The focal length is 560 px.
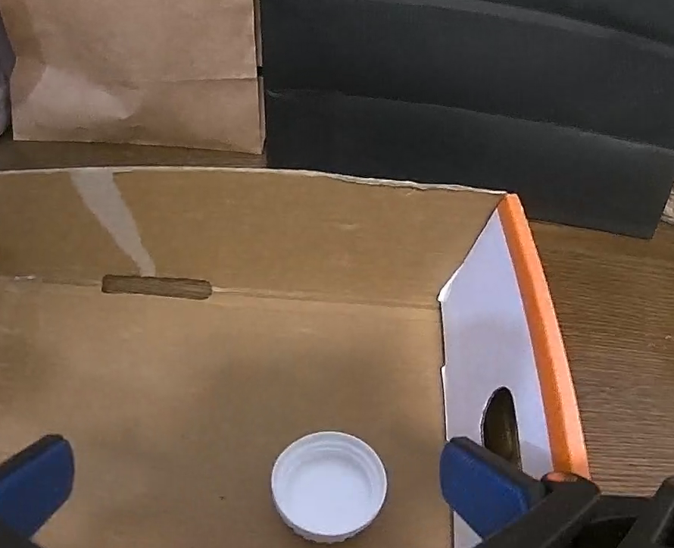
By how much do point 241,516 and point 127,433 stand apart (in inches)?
2.43

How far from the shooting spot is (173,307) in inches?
10.51

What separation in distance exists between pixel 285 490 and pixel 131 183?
0.481ft

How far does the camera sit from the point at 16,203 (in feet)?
0.80

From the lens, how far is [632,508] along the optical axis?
0.08 meters

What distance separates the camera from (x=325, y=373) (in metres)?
0.24

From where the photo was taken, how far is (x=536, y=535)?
7.2 cm

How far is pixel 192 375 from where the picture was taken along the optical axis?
240mm

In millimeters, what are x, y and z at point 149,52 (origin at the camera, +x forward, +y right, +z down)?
(332, -118, -146)

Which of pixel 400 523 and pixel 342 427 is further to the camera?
pixel 342 427

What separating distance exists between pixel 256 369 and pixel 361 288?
64 millimetres

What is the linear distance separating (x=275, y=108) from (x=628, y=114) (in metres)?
0.20

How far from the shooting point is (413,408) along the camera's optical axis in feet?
0.77

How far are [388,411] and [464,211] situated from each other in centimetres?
9.1

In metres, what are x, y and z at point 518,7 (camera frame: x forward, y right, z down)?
(0.254, 0.096, -0.135)

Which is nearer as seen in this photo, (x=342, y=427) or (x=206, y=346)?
(x=342, y=427)

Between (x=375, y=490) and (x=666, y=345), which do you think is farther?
(x=666, y=345)

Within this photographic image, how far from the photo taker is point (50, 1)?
0.32m

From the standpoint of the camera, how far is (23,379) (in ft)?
0.76

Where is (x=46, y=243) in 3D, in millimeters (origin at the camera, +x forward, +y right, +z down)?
(260, -147, -17)

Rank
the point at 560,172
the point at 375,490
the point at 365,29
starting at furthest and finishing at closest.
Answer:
1. the point at 560,172
2. the point at 365,29
3. the point at 375,490

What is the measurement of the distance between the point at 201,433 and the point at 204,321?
61 mm

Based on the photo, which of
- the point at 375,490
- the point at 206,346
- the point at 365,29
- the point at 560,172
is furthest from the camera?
the point at 560,172
